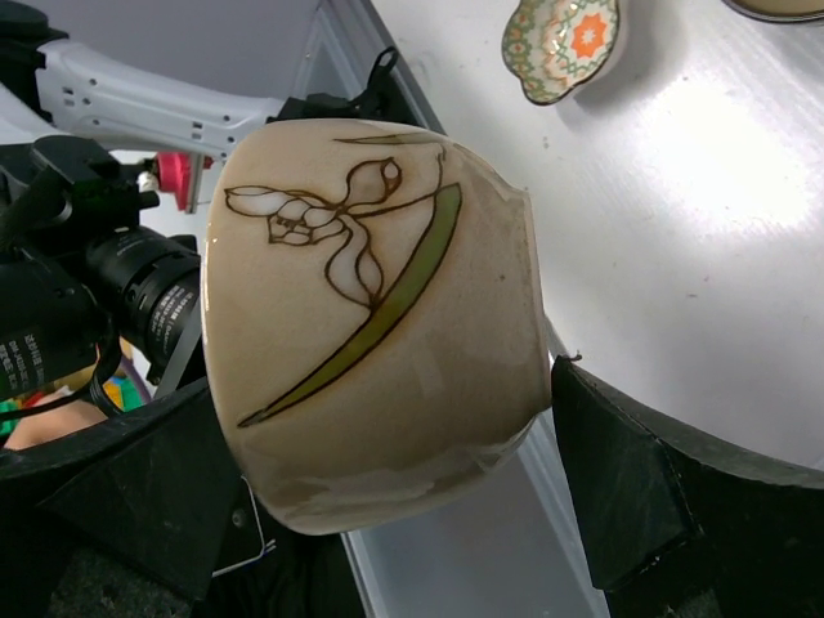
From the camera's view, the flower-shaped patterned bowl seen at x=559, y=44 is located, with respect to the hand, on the right.
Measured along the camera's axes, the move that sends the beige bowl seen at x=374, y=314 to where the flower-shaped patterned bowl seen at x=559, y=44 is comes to 11 centimetres right, 20 centimetres up and 27 centimetres forward.
